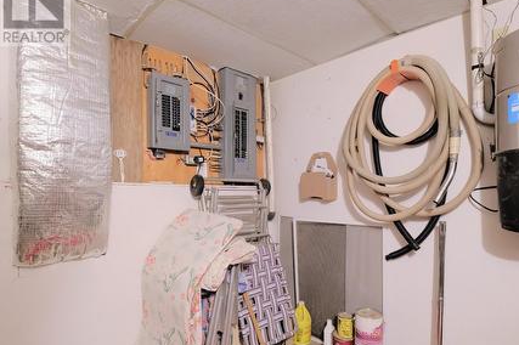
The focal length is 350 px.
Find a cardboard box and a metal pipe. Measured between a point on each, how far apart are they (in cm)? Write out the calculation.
Cardboard box: pixel (320, 179), depth: about 189.0 cm
Metal pipe: pixel (440, 303), depth: about 148.1 cm
Difference in the image plane: about 72.8 cm
Depth difference = 189.0 - 148.1 = 40.9 cm
Distance = sqrt(difference in the image plane^2 + depth difference^2) = sqrt(72.8^2 + 40.9^2) = 83.5 cm
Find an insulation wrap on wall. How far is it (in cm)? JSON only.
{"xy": [63, 145], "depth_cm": 138.7}
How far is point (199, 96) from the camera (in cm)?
192.2
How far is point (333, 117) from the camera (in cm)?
189.6
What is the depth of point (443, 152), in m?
1.420
